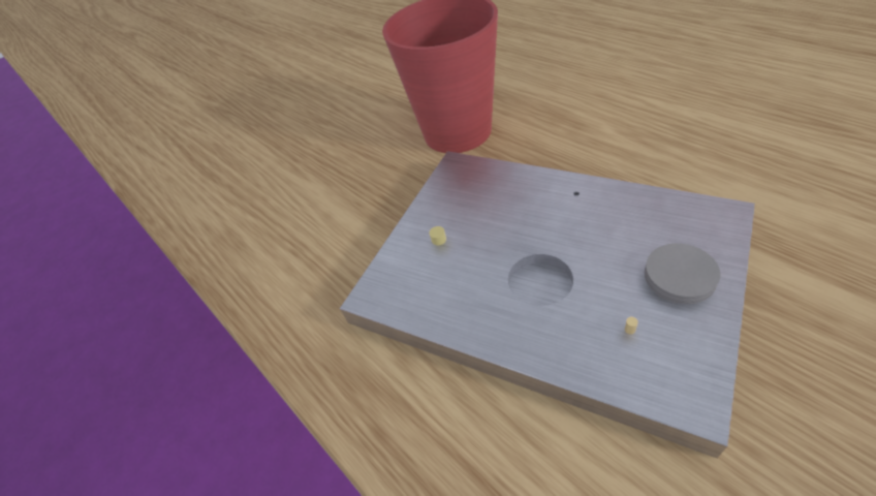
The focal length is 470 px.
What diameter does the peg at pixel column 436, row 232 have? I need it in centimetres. 1.1 centimetres.
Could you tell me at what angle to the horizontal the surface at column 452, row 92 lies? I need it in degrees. 82°.
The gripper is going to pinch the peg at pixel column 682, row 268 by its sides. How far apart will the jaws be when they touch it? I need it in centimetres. 3.8 centimetres.
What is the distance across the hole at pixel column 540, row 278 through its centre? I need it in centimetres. 3.9 centimetres.
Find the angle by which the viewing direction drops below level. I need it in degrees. 48°.
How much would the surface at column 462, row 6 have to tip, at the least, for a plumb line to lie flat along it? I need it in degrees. 8°.
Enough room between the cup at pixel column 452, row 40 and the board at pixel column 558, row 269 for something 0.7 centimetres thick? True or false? True.
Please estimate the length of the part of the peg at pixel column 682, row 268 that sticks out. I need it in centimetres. 0.7 centimetres.
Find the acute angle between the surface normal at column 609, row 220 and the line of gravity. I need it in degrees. 0°.
